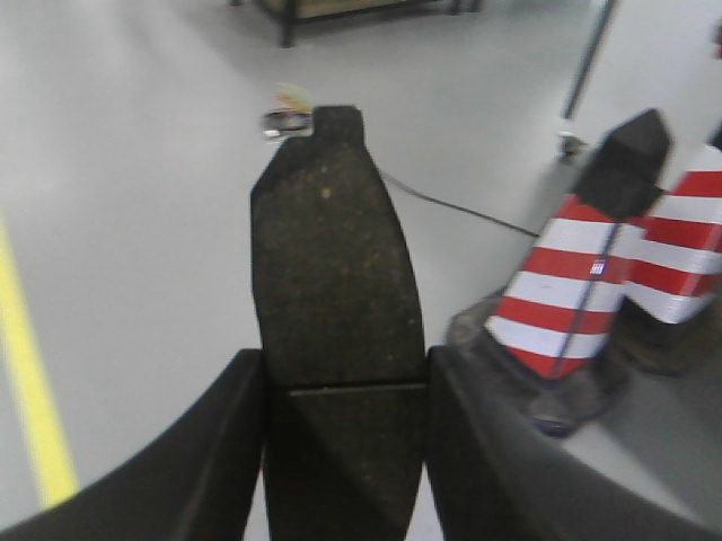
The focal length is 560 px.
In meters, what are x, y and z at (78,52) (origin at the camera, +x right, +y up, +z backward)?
(-1.253, 0.908, -2.611)

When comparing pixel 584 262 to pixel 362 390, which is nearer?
pixel 362 390

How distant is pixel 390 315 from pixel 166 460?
0.053m

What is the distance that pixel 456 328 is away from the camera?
1.403 metres

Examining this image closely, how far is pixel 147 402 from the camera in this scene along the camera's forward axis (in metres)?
1.249

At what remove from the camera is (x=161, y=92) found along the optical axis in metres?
2.357

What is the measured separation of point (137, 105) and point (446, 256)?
142.5 centimetres

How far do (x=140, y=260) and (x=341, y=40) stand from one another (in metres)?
1.840

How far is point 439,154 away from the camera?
213.3cm

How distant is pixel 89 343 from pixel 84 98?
4.336 feet

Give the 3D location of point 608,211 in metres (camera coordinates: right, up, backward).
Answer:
(0.479, 0.064, -1.020)

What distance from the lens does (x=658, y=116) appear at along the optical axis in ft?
3.177

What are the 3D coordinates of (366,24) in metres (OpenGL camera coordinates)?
(0.108, 1.249, -3.125)

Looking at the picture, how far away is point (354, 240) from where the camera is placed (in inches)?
4.68

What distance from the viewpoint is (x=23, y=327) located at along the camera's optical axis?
1.390 m

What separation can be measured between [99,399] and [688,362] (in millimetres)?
1414

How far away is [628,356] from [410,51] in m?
1.983

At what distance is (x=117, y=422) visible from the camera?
1.211 meters

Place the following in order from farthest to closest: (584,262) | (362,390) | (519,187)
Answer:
(519,187) > (584,262) > (362,390)

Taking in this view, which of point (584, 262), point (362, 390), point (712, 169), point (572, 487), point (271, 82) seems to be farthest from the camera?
point (271, 82)

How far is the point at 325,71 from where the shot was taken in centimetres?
262.8

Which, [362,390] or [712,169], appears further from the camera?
[712,169]

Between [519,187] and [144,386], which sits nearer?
[144,386]
